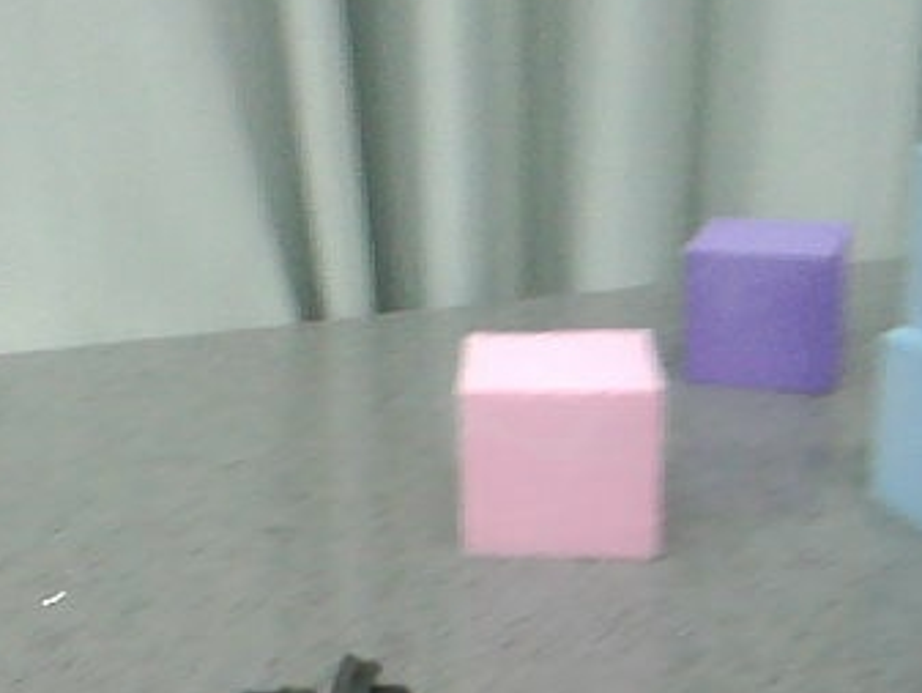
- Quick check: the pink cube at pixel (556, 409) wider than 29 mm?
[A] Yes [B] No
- [A]
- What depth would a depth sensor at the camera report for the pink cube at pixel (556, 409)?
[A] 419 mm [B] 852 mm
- [A]
